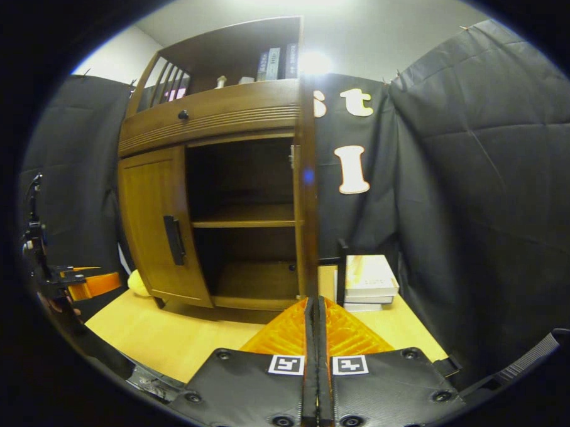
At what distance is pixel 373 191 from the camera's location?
1093 millimetres

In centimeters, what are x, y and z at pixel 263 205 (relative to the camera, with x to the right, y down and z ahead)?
(-7.2, -3.0, 67.4)

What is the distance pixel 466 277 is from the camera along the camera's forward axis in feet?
1.739

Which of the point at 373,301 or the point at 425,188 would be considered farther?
the point at 425,188

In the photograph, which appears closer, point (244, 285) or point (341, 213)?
point (244, 285)

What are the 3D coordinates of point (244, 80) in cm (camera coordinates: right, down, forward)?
(-17.8, -56.0, 59.2)

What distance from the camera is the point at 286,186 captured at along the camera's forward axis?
74.6cm

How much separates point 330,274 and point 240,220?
551 millimetres

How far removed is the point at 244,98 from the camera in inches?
15.35

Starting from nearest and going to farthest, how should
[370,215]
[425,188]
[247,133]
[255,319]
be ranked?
[247,133], [255,319], [425,188], [370,215]

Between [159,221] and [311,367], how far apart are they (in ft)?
1.782

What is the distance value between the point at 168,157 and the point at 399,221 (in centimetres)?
115.2

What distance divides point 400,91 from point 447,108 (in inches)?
17.57

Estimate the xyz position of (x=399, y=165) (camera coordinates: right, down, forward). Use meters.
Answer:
(0.660, -0.326, 1.011)

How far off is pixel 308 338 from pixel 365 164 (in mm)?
1162

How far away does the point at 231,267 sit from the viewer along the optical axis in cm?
78.9

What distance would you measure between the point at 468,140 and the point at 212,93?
0.916m

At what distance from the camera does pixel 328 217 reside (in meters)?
1.135

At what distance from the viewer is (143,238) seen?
492 millimetres

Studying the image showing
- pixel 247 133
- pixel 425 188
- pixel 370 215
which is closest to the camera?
pixel 247 133

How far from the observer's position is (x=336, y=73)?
1.066m

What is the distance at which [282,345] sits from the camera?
0.263 ft

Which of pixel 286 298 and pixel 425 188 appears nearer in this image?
pixel 286 298
